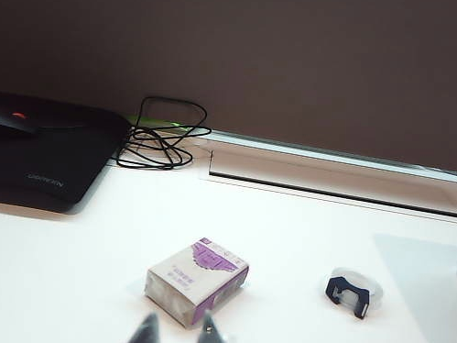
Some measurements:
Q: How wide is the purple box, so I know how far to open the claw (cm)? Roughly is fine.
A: 8 centimeters
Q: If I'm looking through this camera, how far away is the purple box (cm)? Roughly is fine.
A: 34 centimeters
